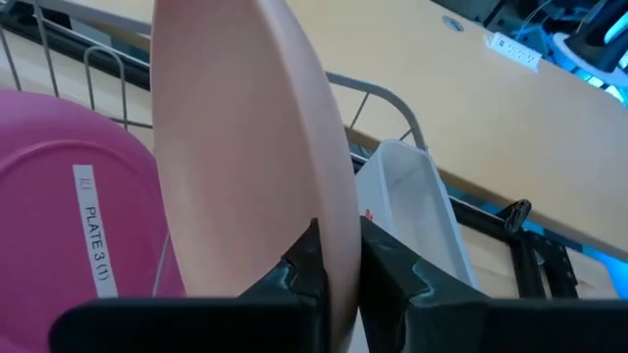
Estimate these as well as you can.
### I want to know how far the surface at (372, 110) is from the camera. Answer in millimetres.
Roughly 518 mm.

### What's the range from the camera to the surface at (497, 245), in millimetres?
Roughly 451 mm.

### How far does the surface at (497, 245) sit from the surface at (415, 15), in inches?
Roughly 24.8 in.

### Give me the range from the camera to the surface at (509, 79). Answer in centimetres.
Roughly 79.1 cm.

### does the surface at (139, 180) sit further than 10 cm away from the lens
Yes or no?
Yes.

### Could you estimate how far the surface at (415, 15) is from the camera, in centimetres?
Roughly 81.6 cm.

